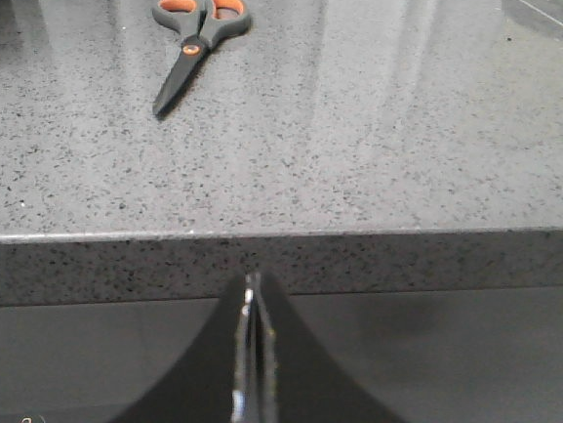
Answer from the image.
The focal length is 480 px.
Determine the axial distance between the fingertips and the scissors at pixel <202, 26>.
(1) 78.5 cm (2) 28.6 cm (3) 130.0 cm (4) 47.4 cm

(2) 28.6 cm

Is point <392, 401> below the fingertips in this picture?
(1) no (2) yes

(2) yes

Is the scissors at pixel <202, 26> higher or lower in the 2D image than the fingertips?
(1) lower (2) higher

(2) higher

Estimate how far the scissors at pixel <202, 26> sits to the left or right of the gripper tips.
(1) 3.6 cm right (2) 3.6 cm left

(2) 3.6 cm left

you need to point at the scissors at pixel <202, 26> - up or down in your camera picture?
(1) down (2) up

(2) up

